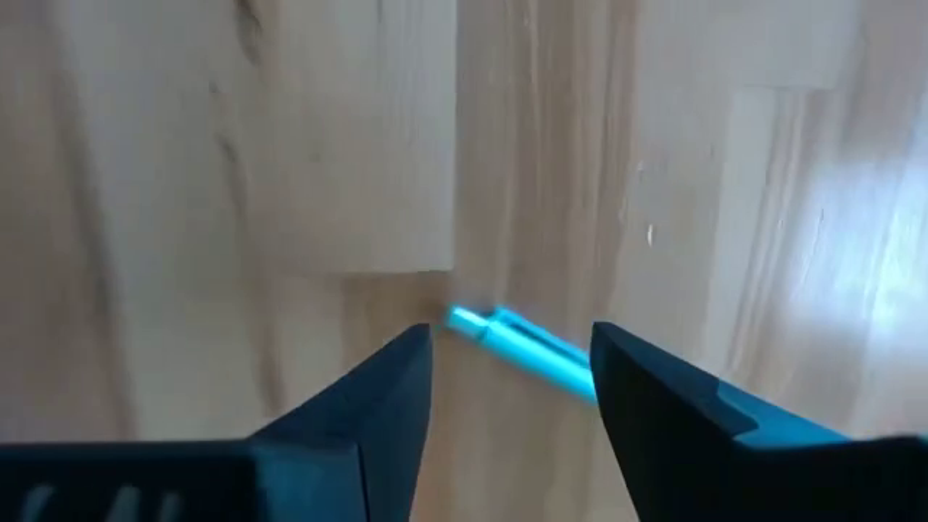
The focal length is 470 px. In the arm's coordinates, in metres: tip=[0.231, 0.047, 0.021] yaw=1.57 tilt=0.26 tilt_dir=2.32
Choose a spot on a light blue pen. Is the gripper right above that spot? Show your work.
Light blue pen: at (524, 342)
Where the gripper would land: (488, 304)
Error right in the image ≈ 0.010 m
Error up in the image ≈ -0.012 m
Image right, in the arm's axes = (cos(yaw), sin(yaw)) = (cos(1.57), sin(1.57)) = (0.001, 1.000)
Image up, in the arm's axes = (-sin(yaw), cos(yaw)) = (-1.000, 0.001)
Move = error right × image right + error up × image up = 0.010 × (0.001, 1.000) + (-0.012) × (-1.000, 0.001) = (0.012, 0.010) m
New position = tip + move = (0.231, 0.047) + (0.012, 0.010) = (0.243, 0.057) m
Distance to move = √(0.012² + 0.010²) = 0.016 m
Lined up (within 0.02 m)? 0.016 < 0.02, so yes
